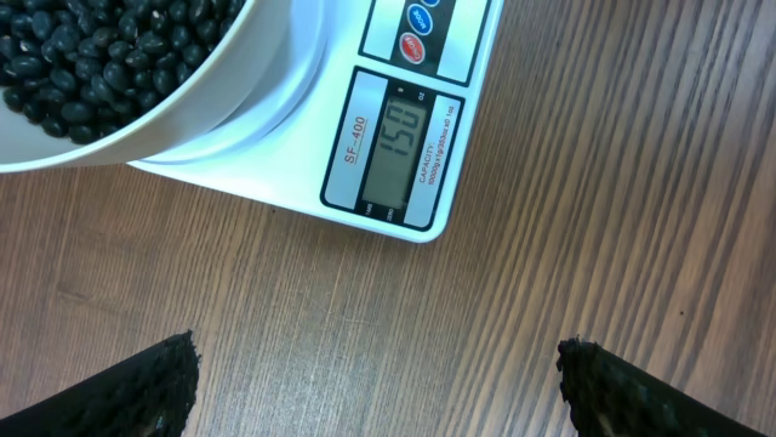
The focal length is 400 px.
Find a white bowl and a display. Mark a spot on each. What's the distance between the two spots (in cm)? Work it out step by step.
White bowl: pixel (203, 102), depth: about 11.5 cm
Display: pixel (403, 123), depth: about 18.7 cm
Difference in the image plane: about 6.2 cm
Depth difference = 18.7 - 11.5 = 7.2 cm
Distance = sqrt(difference in the image plane^2 + depth difference^2) = sqrt(6.2^2 + 7.2^2) = 9.5 cm
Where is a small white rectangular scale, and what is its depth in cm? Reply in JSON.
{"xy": [357, 163], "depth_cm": 18.7}
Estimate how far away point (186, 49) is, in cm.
15.2
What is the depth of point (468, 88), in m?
0.189
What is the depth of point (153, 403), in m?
0.080
